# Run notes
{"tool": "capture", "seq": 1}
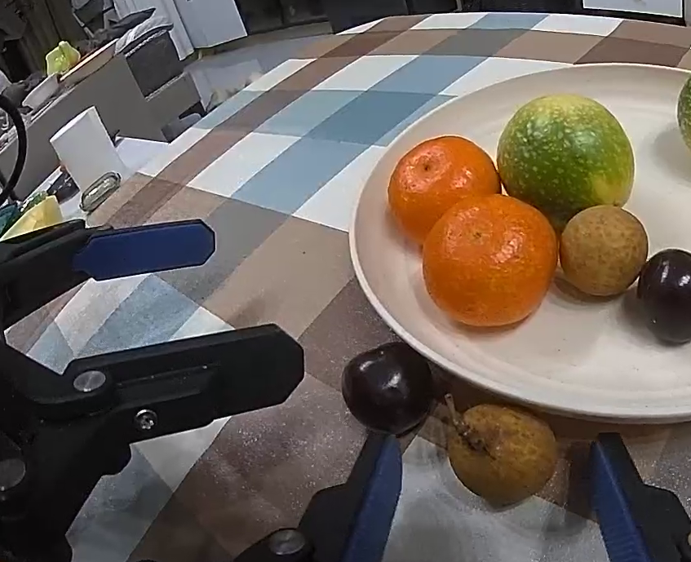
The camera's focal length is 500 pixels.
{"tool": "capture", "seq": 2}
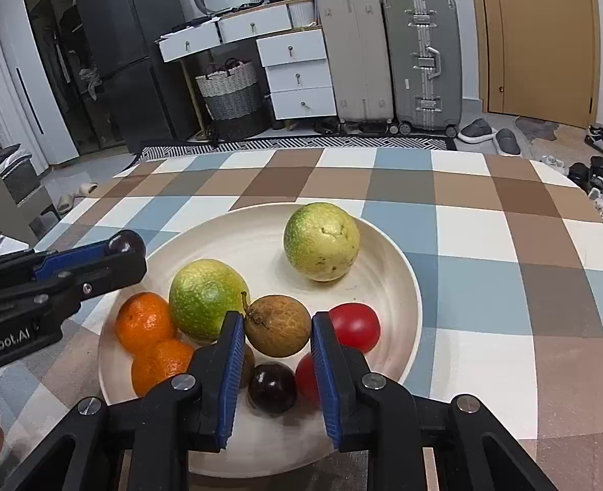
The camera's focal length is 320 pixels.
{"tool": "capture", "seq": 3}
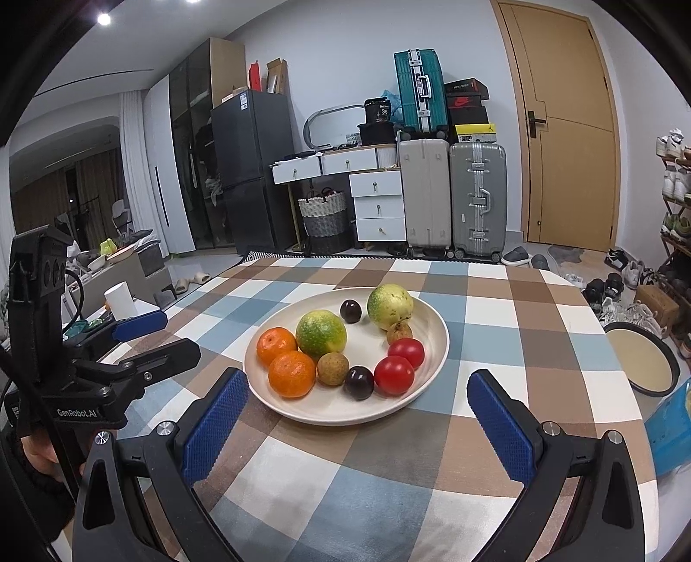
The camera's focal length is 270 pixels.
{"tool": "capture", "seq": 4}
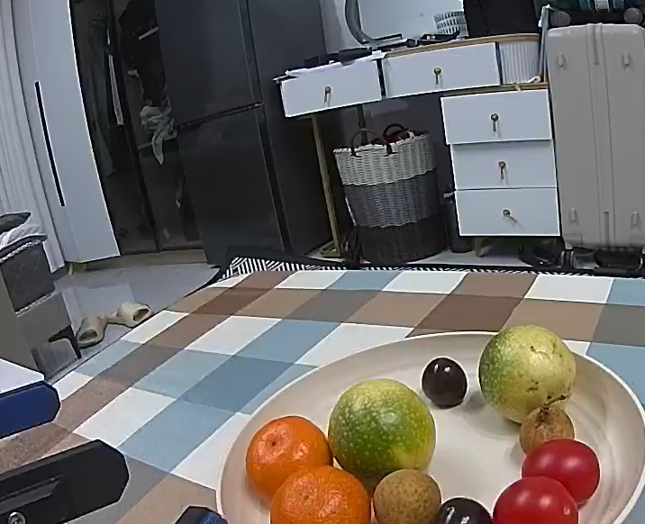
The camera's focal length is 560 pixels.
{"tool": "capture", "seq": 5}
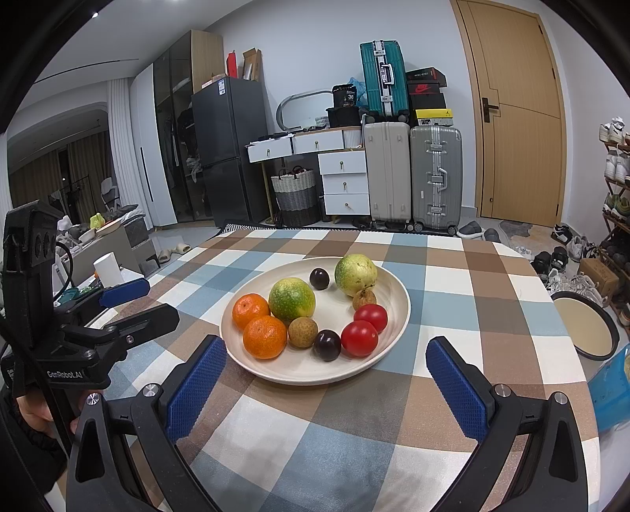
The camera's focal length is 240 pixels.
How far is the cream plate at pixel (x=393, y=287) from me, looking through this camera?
26.4 cm
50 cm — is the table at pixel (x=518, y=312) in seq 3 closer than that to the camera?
yep
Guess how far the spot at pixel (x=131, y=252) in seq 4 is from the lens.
306.8 cm
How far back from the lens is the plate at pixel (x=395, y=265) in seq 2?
18.6 cm
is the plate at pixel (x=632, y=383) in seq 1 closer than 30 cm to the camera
yep
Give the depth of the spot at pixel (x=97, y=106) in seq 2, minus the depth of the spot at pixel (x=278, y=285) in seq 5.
168.9 cm
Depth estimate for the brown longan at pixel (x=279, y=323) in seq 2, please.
11.3 cm
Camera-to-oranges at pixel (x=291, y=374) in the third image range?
20.1 cm
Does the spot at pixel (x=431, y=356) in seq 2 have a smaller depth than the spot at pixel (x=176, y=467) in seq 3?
nope
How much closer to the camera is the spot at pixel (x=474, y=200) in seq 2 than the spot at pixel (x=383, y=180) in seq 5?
127.3 cm
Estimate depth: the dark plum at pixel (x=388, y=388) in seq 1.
13.5 cm
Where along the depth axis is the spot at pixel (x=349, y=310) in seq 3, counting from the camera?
29.9 cm
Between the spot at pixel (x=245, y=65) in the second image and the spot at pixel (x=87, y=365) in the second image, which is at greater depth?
the spot at pixel (x=245, y=65) in the second image
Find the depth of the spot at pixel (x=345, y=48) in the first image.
45.8 cm
